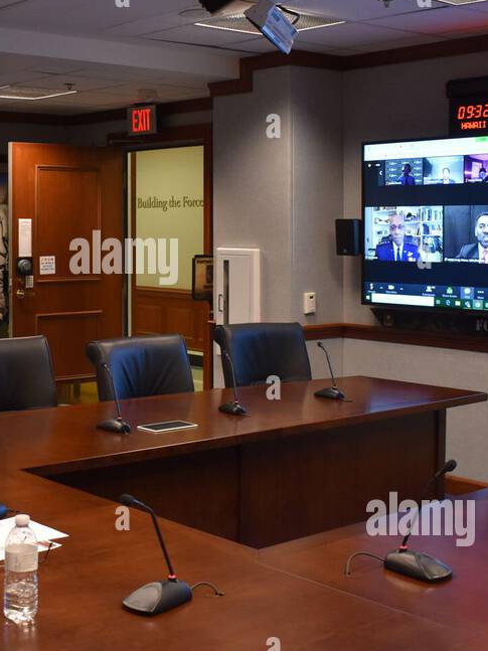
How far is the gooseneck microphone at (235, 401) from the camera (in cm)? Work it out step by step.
Opposite edges: (222, 344), (243, 417)
Physical size across the line of sight ≈ 30.4 cm
Size in pixels = √((243 − 222)² + (417 − 344)²) = 76 px
Focal length ≈ 1020 px
Distance = focal length × physical size / size in pixels = 1020 × 30.4 / 76 = 408.0 cm
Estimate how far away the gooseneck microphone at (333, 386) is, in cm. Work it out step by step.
Opposite edges: (318, 341), (342, 401)
Physical size across the line of sight ≈ 28.2 cm
Size in pixels = √((342 − 318)² + (401 − 341)²) = 65 px
Distance = focal length × physical size / size in pixels = 1020 × 28.2 / 65 = 442.5 cm
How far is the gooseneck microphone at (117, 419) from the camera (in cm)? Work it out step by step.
Opposite edges: (111, 361), (111, 433)
Physical size across the line of sight ≈ 26.1 cm
Size in pixels = 433 − 361 = 72 px
Distance = focal length × physical size / size in pixels = 1020 × 26.1 / 72 = 369.8 cm
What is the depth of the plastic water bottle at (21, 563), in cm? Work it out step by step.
Opposite edges: (21, 514), (20, 626)
Physical size across the line of sight ≈ 22.1 cm
Size in pixels = √((21 − 20)² + (626 − 514)²) = 112 px
Distance = focal length × physical size / size in pixels = 1020 × 22.1 / 112 = 201.3 cm
